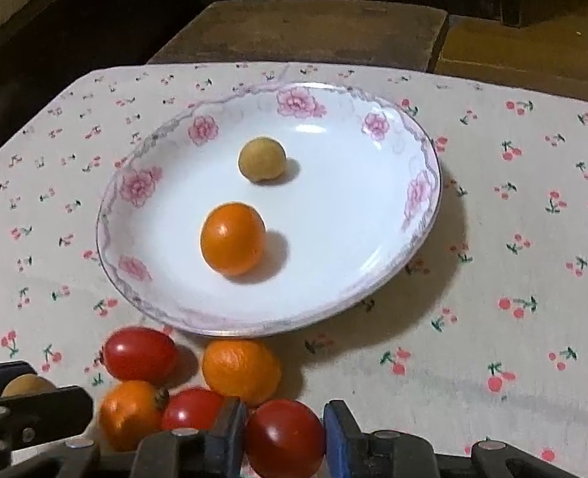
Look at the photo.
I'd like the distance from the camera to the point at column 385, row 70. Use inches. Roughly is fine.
~14 inches
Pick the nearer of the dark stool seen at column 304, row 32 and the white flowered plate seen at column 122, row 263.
The white flowered plate
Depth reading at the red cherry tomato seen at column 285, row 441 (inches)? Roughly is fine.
~5 inches
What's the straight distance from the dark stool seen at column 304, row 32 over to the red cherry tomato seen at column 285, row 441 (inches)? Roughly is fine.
~16 inches
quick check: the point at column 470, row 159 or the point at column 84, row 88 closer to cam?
The point at column 470, row 159
